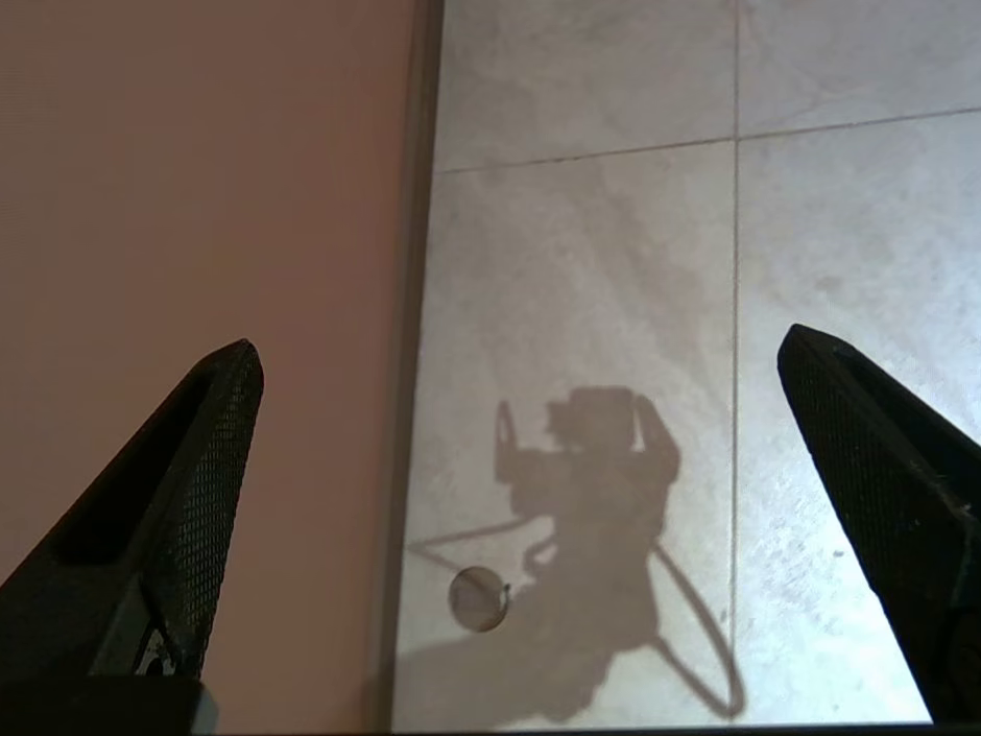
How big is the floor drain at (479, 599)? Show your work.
Real size ~ 6.1 cm
Edges: (479, 567), (479, 631)
Size in the image = 631 - 567 = 64 px
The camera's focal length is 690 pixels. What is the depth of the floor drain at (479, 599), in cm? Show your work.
Distance = focal length * real size / size in the image = 690 * 6.1 / 64 = 65.8 cm
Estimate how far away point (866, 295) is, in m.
0.559
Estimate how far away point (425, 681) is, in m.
0.678
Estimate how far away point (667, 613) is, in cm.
59.5
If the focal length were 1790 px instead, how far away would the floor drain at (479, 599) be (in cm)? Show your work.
Distance = focal length * real size / size in the image = 1790 * 6.1 / 64 = 170.6 cm
